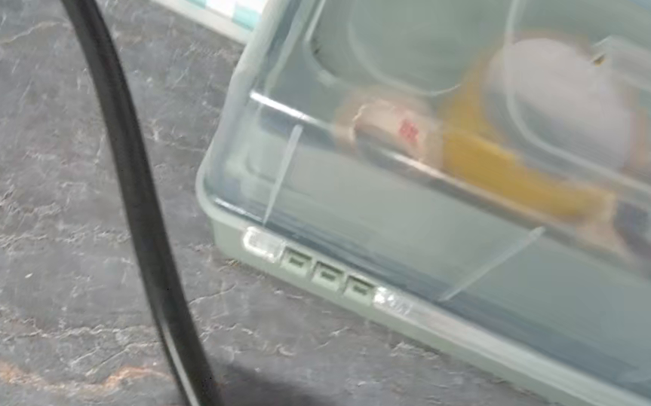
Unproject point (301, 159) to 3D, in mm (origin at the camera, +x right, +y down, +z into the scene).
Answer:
(-14, -21, 260)

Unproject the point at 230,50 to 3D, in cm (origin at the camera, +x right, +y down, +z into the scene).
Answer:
(-9.6, -14.1, 48.7)

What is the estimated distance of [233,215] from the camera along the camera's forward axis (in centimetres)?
29.9

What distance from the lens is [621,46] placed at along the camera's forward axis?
0.953 feet

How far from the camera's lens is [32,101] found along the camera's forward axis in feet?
1.354

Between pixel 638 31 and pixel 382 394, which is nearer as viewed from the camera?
pixel 638 31

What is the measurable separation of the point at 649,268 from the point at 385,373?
0.202m

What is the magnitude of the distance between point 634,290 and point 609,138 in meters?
0.070

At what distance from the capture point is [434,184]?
9.89 inches

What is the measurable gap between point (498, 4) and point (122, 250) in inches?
11.94

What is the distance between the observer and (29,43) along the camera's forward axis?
433mm

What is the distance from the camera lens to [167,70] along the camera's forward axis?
459 millimetres

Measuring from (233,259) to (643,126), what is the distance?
27.1 centimetres

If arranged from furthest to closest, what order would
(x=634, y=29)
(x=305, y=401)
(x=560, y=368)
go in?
(x=305, y=401) > (x=560, y=368) > (x=634, y=29)

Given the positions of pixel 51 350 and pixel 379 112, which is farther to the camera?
pixel 51 350

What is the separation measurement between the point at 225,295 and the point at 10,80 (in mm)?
265

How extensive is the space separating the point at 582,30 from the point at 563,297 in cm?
13.2

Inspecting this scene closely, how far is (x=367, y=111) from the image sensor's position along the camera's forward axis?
24.1 centimetres

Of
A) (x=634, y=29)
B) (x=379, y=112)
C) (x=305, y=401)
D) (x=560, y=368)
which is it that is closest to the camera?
(x=379, y=112)

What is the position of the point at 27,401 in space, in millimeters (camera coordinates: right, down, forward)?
(-209, 130, 329)

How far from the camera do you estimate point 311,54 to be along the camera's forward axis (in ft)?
0.790

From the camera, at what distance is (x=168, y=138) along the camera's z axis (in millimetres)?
433

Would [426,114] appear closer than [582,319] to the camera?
Yes
